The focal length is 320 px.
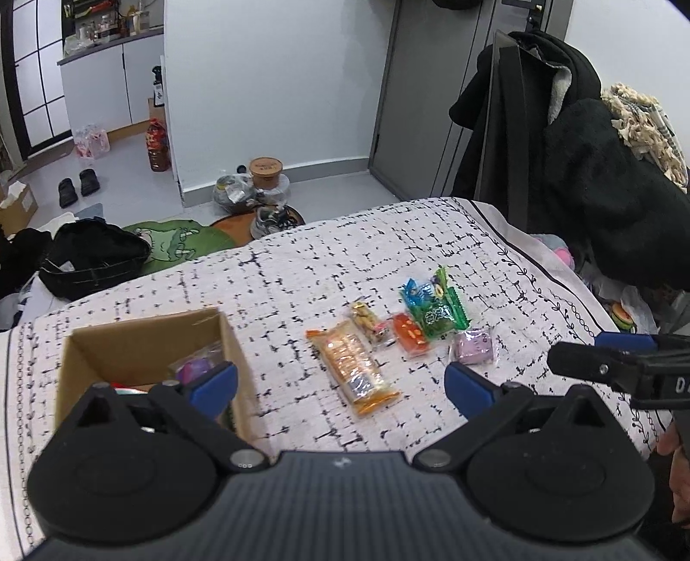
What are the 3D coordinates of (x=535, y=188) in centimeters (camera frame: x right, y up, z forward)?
(31.4, 16.1, 43.2)

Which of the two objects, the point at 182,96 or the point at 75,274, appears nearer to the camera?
the point at 75,274

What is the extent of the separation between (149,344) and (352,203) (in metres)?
1.243

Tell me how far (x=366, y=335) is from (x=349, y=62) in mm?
1277

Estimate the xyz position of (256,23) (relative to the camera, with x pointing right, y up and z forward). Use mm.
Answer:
(-313, 979, 853)

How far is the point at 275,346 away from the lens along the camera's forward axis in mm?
339

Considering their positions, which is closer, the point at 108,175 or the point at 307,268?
the point at 307,268

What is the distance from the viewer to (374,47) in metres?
1.106

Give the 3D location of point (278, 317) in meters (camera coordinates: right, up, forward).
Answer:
(-0.071, -0.034, 0.362)

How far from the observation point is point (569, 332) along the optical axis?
0.356 meters

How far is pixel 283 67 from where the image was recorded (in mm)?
1047

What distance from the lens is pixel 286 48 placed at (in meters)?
0.986

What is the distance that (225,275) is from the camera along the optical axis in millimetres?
389

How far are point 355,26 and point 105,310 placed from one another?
1345 mm

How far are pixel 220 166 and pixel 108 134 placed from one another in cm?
134.8

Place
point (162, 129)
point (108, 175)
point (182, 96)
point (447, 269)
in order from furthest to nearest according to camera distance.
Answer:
point (108, 175) → point (162, 129) → point (182, 96) → point (447, 269)

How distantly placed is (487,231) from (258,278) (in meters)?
0.364

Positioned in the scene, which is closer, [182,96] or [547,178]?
[547,178]

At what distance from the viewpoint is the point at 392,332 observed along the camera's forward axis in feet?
1.163

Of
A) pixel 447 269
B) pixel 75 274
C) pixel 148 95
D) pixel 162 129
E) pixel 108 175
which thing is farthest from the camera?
pixel 148 95

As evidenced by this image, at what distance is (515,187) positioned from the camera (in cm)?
44.3

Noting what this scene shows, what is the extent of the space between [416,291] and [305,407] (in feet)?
0.605

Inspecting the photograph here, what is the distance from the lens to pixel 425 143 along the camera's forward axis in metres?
1.192
